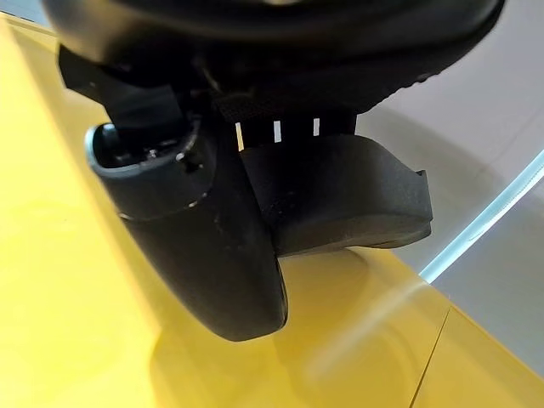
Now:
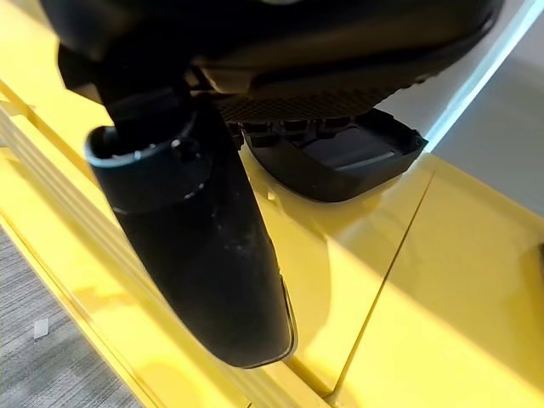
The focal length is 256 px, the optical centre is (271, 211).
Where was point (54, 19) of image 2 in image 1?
on the gripper
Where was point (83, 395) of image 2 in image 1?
out of view
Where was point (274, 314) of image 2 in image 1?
on the gripper
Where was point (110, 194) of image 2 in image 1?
on the gripper
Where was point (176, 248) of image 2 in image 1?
on the gripper
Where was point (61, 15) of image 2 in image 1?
on the gripper
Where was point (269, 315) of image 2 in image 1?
on the gripper
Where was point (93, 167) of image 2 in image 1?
on the gripper
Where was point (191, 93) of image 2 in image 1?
on the gripper
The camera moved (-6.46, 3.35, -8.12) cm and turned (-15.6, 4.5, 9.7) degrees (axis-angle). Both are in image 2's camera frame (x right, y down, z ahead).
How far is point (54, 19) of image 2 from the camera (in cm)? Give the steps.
In image 1: it moves with the camera, so can't triangulate
Depth by eye ~ 4.4 cm
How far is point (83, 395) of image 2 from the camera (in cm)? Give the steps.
In image 1: out of view, so can't triangulate
Depth by eye ~ 53.8 cm
